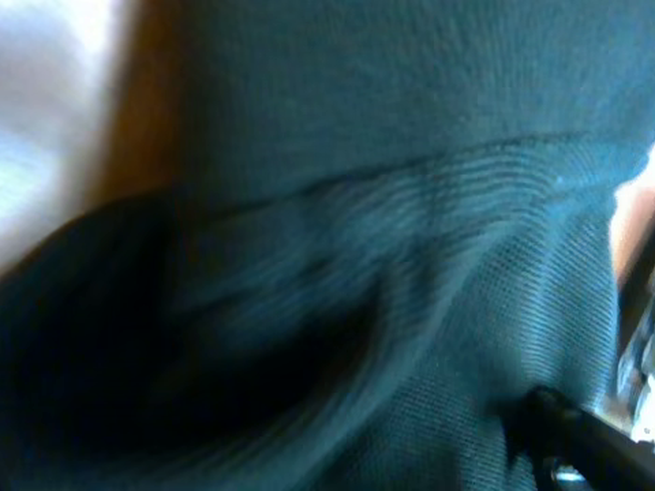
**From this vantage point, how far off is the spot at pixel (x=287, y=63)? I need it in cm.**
7.9

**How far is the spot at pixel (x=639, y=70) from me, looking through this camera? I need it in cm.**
11.8

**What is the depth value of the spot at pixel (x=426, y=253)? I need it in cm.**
9.3

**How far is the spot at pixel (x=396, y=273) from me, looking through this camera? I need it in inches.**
3.6

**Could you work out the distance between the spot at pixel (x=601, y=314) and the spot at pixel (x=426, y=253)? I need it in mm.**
65

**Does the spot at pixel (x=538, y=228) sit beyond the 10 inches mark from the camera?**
no

